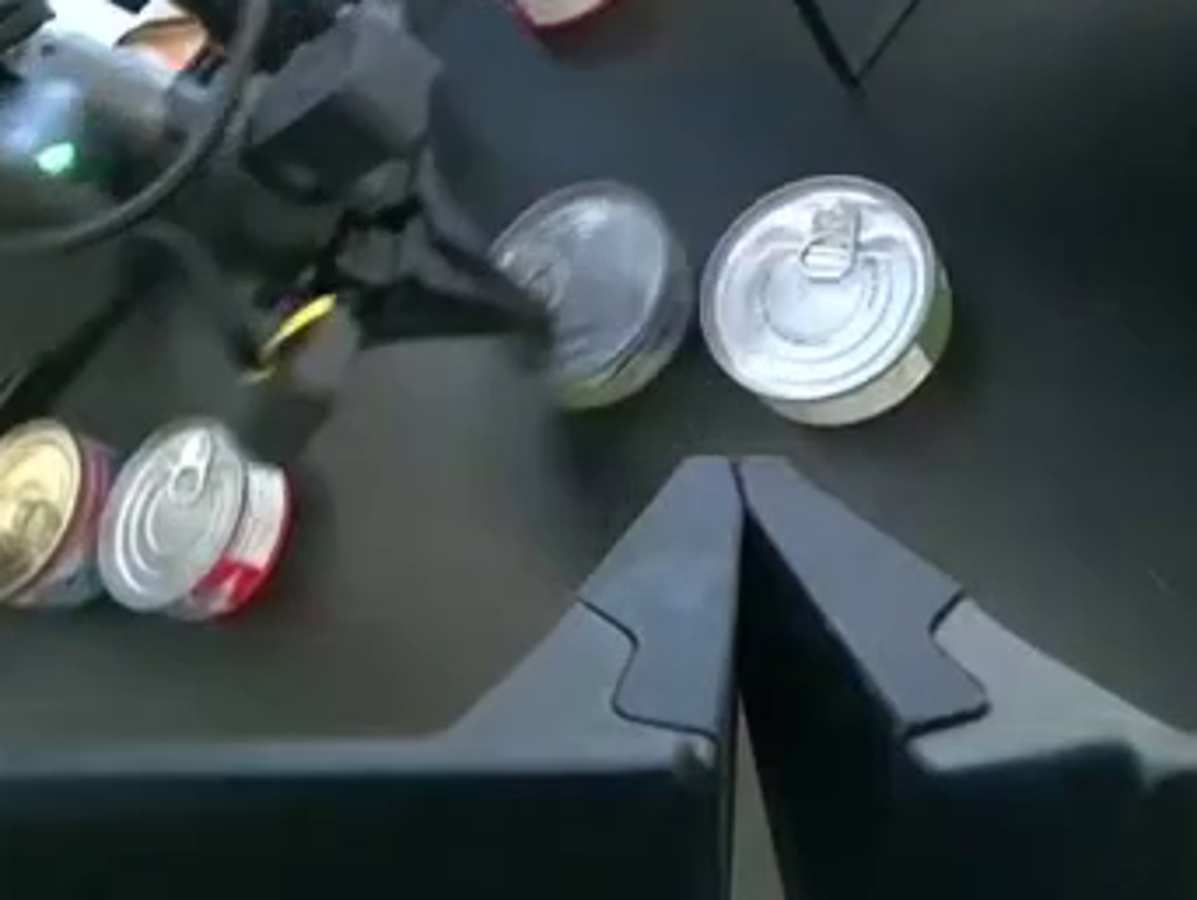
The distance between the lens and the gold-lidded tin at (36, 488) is 56.7 cm.
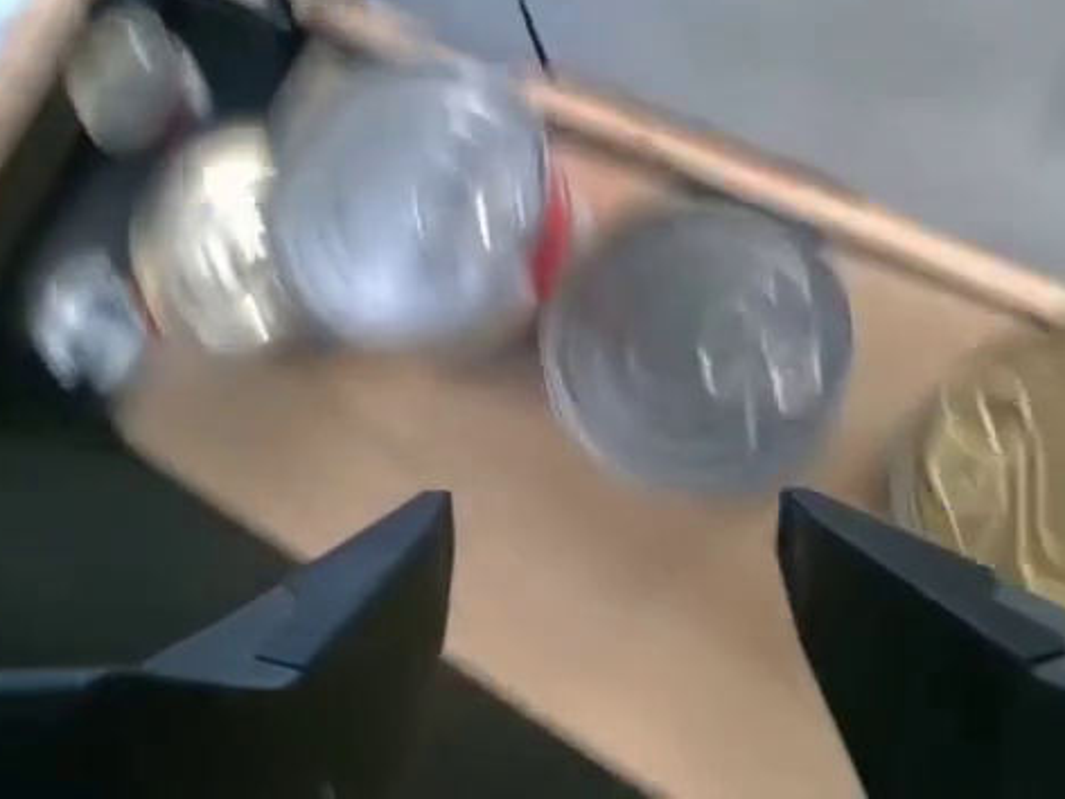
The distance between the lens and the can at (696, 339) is 20.6 cm.
